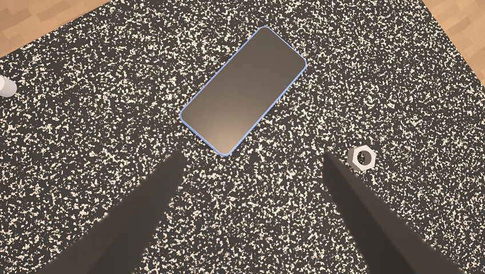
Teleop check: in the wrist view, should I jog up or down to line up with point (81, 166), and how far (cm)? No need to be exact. 7 cm down
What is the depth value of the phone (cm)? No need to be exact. 30 cm
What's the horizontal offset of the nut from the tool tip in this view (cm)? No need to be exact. 13 cm to the right
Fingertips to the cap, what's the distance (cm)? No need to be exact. 29 cm
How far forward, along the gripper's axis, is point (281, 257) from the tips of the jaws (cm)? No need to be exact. 12 cm
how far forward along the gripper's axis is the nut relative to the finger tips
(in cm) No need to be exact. 17 cm
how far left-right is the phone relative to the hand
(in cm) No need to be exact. 1 cm to the left
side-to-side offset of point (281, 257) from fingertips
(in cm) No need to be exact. 3 cm to the right
